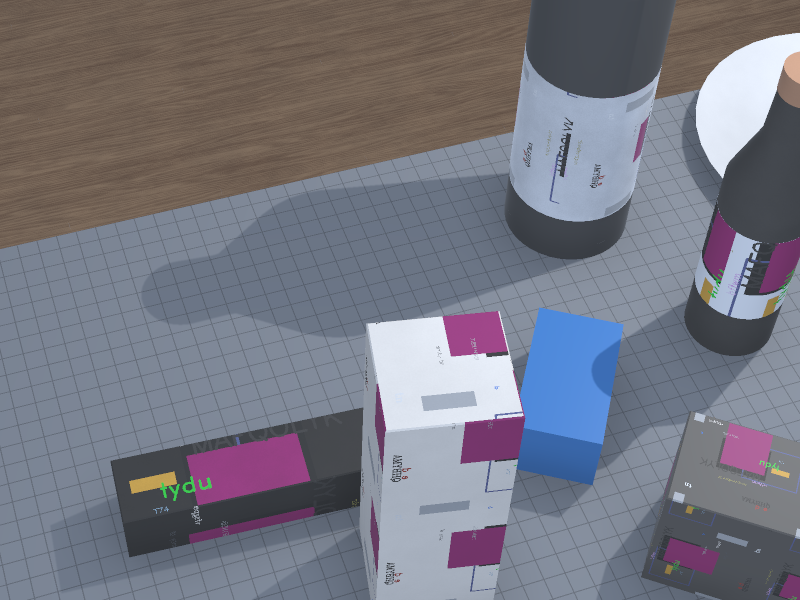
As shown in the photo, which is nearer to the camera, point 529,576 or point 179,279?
point 529,576

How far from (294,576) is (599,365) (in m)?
0.230

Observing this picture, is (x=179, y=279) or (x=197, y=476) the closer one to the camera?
(x=197, y=476)

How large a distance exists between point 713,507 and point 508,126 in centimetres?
155.0

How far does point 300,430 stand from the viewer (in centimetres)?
93.8

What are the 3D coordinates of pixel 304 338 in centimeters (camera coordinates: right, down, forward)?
(-6.4, 2.6, 103.3)

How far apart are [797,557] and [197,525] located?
34.6 centimetres

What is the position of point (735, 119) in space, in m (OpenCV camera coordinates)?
(0.253, -0.136, 1.166)

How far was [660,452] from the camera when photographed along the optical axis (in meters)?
0.986

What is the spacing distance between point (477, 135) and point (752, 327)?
4.466 ft

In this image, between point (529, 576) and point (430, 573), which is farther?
point (529, 576)

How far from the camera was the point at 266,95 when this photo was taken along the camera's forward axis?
2381mm

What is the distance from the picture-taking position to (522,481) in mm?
969

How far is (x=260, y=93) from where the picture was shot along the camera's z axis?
2.384 metres

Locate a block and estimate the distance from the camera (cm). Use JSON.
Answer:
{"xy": [567, 394], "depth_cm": 95.5}

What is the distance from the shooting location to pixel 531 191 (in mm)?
1051

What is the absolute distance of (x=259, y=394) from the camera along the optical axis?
1003 millimetres

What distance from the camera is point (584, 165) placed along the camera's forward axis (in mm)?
1012
